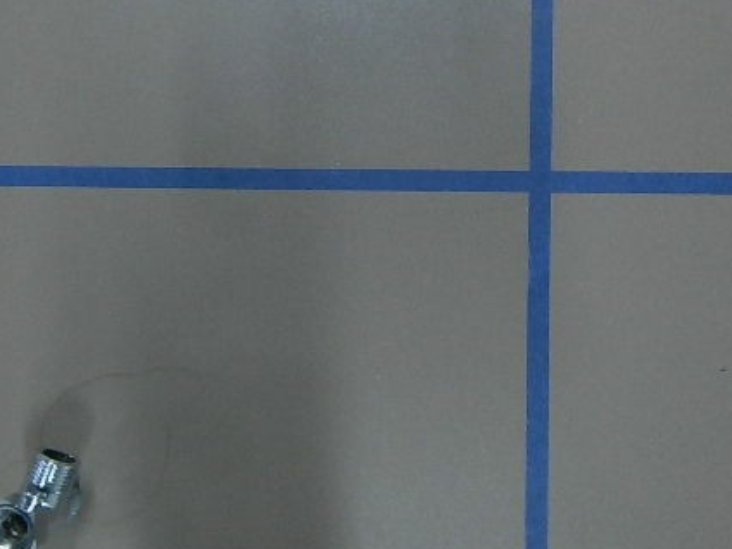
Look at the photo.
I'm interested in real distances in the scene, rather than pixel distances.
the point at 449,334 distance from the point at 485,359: 0.02 m
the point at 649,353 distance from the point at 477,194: 0.11 m
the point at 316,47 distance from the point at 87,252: 0.15 m
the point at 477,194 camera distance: 0.38 m
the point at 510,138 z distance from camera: 0.38 m
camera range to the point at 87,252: 0.38 m
